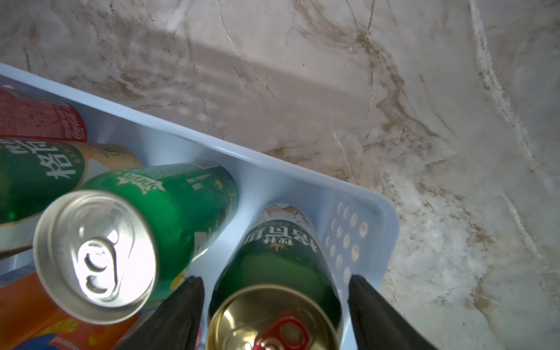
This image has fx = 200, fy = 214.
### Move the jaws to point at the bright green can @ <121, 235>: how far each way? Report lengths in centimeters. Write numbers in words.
six centimetres left, three centimetres up

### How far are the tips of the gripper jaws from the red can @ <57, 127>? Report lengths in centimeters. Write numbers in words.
twenty-two centimetres

